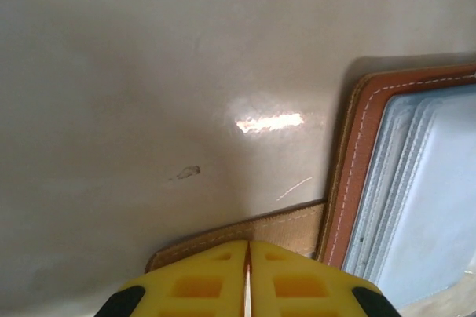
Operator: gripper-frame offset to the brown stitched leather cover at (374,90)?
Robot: right 31 mm, then up 50 mm, then forward 7 mm
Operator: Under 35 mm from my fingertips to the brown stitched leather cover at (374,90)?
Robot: no
